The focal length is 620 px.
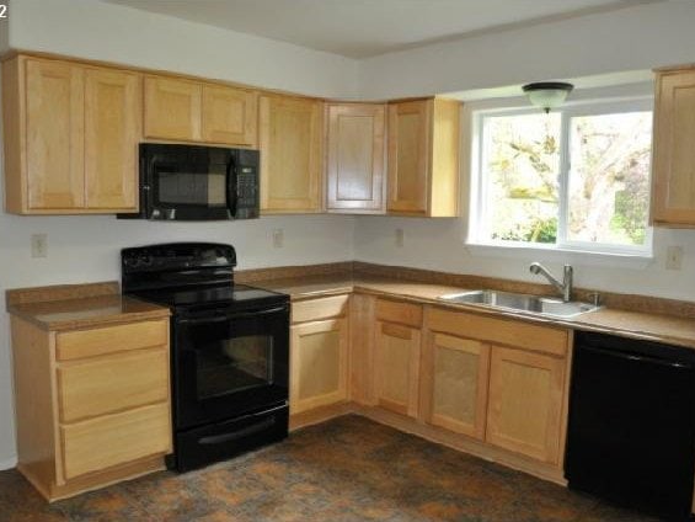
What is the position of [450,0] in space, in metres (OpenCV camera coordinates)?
(0.48, -1.22, 2.89)

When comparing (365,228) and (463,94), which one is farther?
(365,228)

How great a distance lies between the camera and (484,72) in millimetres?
3535

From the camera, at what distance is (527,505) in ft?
9.52

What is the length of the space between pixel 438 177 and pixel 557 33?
108 centimetres

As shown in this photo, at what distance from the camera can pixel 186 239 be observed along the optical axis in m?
3.73

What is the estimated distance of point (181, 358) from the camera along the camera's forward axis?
308cm

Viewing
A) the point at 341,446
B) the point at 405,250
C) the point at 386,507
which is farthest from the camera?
the point at 405,250

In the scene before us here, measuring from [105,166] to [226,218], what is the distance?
2.34 ft

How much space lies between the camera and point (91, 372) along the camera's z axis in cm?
282

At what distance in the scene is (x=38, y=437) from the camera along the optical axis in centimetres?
293

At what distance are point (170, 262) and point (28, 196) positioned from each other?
2.98 feet

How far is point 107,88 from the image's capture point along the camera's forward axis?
3.04m

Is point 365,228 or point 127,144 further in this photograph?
point 365,228

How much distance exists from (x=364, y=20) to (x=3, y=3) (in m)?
1.71

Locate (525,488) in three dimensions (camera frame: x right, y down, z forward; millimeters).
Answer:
(886, 1127, 3073)

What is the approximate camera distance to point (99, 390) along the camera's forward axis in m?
2.85

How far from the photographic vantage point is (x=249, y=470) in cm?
321

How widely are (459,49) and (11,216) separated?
261cm

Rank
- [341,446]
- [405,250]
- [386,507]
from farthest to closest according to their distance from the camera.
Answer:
1. [405,250]
2. [341,446]
3. [386,507]

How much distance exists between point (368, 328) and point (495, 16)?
1.93 m

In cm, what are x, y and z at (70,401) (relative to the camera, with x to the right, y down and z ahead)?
(-124, 63, 277)

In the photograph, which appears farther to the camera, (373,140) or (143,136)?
(373,140)
